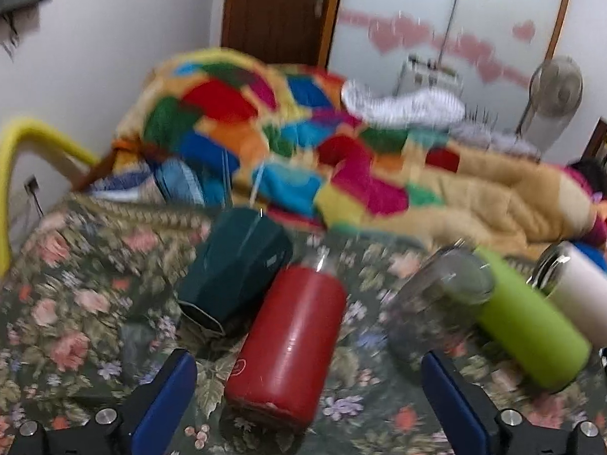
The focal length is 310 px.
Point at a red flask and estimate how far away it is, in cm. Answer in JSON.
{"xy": [280, 368], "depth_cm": 17.3}
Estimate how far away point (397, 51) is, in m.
1.57
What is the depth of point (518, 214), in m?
0.55
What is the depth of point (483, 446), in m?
0.06
